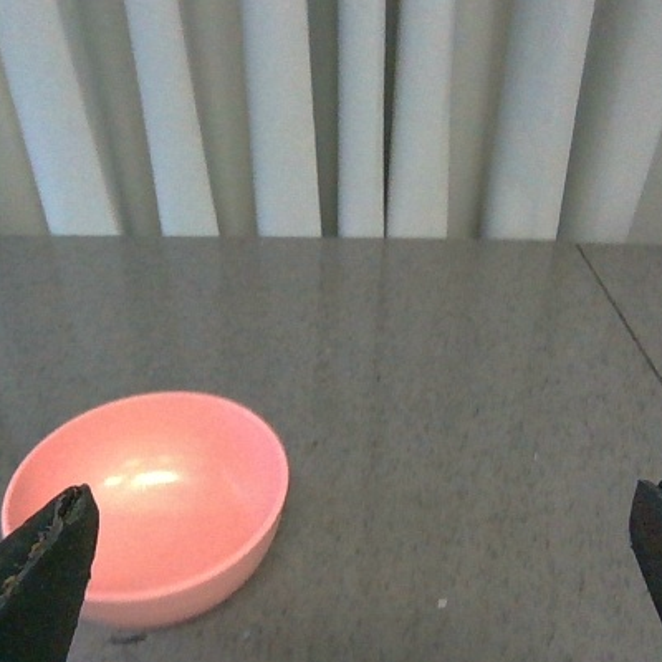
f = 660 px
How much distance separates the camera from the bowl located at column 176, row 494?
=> Approximately 0.373 m.
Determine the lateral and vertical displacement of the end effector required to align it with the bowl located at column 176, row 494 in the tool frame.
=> 0.073 m left, 0.188 m down.
